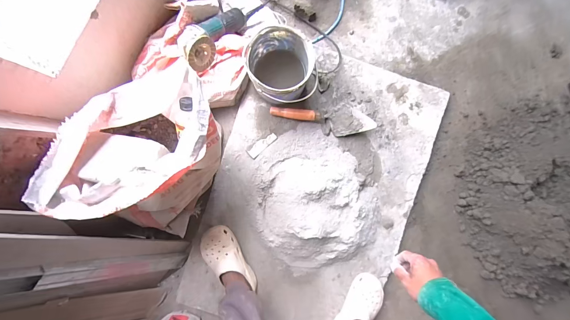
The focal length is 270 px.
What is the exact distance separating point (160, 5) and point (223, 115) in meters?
0.352

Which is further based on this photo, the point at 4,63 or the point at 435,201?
the point at 435,201

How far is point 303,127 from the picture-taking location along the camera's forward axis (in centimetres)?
88.6

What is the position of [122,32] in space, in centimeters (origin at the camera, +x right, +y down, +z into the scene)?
(-41.6, -32.6, 70.6)

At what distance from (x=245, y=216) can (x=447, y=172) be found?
69.2 centimetres

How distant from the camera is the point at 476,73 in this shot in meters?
0.928

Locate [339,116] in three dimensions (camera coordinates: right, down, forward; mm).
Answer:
(173, -140, 876)

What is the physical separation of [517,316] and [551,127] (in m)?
0.657

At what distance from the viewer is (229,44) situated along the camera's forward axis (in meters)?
0.803

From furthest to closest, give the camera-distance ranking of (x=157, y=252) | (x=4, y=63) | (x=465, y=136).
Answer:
(x=465, y=136)
(x=157, y=252)
(x=4, y=63)

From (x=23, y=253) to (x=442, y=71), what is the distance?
1.185 m

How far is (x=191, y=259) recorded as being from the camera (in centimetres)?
87.7

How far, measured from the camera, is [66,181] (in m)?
0.520

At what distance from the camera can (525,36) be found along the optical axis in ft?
3.074

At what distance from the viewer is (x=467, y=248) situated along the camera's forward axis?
0.941m

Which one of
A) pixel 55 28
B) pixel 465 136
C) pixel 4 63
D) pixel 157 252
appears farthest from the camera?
pixel 465 136

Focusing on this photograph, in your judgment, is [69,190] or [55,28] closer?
[69,190]

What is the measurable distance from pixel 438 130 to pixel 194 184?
2.589 ft

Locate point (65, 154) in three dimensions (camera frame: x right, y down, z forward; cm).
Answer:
(-39.5, -1.1, 49.6)

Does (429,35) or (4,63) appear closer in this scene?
(4,63)

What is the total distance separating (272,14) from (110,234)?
83.9 centimetres

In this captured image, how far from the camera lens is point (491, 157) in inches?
35.54

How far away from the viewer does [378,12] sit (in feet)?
3.018
